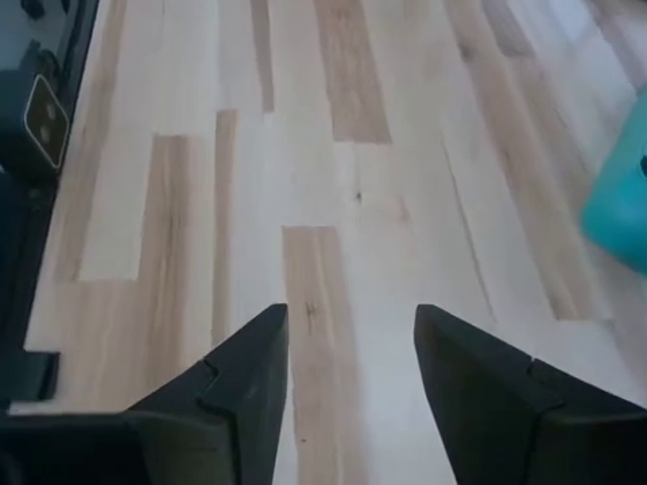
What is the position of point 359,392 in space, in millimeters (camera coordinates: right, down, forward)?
(20, 85, 247)

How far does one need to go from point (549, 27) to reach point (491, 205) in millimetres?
258

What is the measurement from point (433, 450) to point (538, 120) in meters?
0.292

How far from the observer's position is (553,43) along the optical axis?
1.460 feet

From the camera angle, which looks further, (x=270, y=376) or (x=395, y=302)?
(x=395, y=302)

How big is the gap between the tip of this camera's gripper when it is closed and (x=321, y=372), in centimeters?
15.0

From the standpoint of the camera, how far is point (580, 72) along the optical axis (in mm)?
430

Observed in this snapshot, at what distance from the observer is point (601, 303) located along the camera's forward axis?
0.305 meters

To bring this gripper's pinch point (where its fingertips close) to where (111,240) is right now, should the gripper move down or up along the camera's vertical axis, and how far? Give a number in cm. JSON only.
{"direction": "up", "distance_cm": 2.1}

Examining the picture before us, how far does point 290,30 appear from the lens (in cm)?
38.5

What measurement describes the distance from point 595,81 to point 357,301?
13.54 inches

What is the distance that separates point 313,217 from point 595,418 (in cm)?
25.0

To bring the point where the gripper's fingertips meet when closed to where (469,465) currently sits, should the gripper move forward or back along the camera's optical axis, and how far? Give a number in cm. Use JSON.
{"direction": "back", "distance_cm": 3.0}

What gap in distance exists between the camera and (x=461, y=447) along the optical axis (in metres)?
0.082

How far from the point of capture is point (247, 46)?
14.39 inches

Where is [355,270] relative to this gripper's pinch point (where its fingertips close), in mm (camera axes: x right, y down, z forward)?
(13, -2, 174)

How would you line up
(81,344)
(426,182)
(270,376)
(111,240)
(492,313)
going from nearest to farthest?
(270,376), (81,344), (111,240), (492,313), (426,182)

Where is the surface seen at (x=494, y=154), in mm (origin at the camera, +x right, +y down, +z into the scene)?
(137, -71, 356)

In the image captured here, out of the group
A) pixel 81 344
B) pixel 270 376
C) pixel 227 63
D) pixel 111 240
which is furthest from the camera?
pixel 227 63

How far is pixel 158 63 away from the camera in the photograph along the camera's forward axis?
1.112 ft

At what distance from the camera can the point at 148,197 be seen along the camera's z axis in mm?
282

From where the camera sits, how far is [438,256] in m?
0.300

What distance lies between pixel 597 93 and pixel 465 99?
14.2cm

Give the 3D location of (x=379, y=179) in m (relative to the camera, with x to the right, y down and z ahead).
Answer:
(0.041, -0.046, 0.322)

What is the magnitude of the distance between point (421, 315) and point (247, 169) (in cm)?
22.7

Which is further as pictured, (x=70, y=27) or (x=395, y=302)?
(x=70, y=27)

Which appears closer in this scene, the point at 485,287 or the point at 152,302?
the point at 152,302
